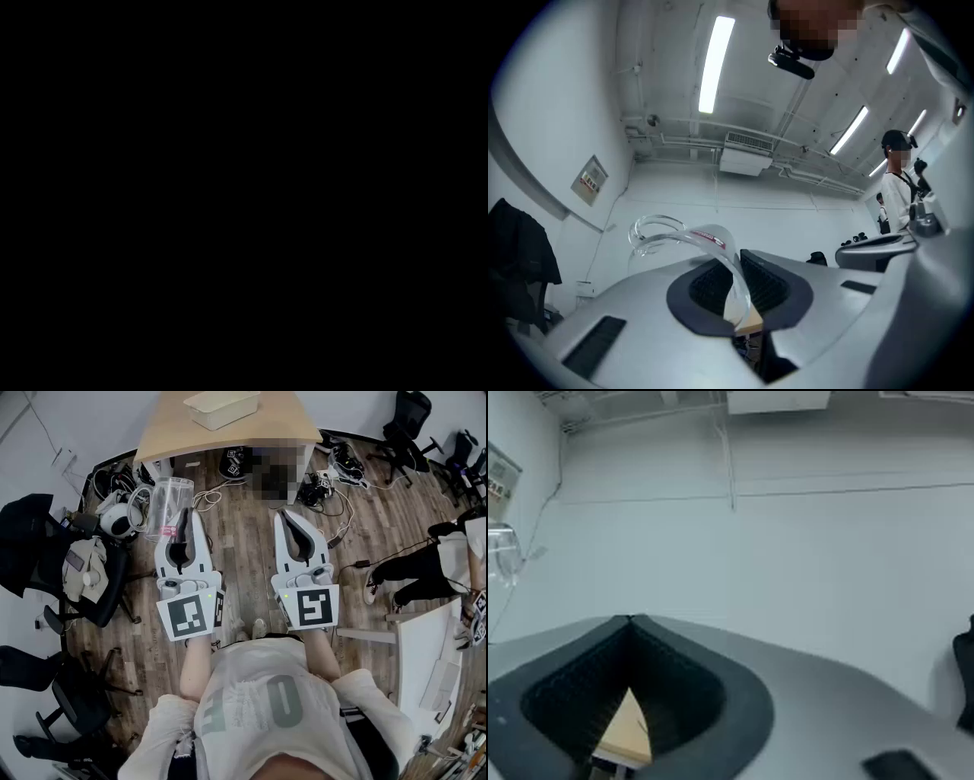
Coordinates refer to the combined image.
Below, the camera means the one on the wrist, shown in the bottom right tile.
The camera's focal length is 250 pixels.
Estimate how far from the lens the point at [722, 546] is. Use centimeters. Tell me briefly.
The point at [722, 546] sits 190.8 cm from the camera.
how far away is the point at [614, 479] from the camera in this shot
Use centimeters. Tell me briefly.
The depth of the point at [614, 479] is 201.5 cm.
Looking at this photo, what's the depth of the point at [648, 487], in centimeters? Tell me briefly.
The range from the camera to the point at [648, 487] is 199.3 cm.
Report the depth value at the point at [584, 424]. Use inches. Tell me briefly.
In this image, the depth of the point at [584, 424] is roughly 76.0 in.
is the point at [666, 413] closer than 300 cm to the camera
yes
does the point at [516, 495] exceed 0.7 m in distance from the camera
yes
